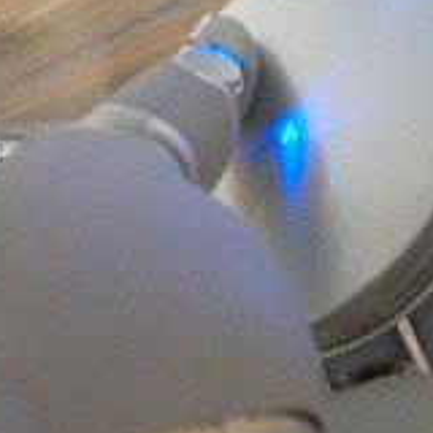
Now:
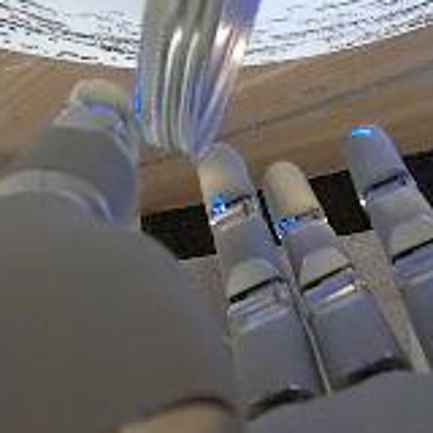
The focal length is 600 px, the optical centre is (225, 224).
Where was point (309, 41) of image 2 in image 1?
out of view
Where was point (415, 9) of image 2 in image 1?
out of view
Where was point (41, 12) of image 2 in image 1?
out of view
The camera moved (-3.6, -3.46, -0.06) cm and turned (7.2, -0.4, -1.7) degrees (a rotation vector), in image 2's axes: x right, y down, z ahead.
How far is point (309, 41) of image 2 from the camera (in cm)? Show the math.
Same point in image 1: out of view, so can't triangulate
Depth by eye ~ 27.0 cm
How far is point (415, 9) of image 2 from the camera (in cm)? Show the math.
Same point in image 1: out of view, so can't triangulate
Depth by eye ~ 24.8 cm
